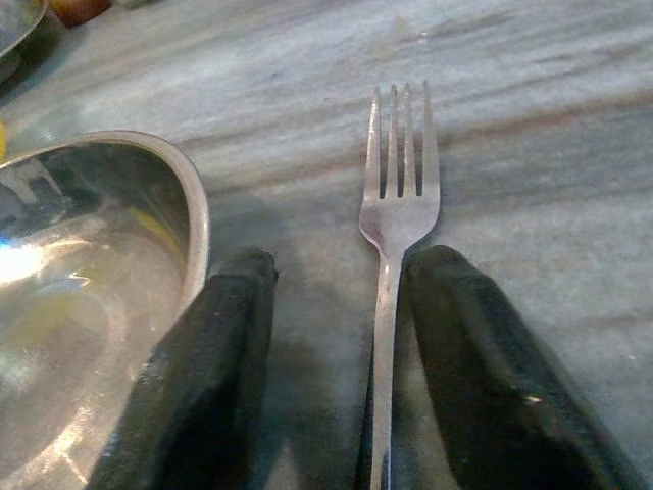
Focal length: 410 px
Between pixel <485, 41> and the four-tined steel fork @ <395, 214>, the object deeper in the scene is pixel <485, 41>.
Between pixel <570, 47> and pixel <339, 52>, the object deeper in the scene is pixel <339, 52>.
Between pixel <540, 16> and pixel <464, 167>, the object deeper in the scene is pixel <540, 16>.
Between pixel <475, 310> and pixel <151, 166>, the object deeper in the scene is pixel <151, 166>.
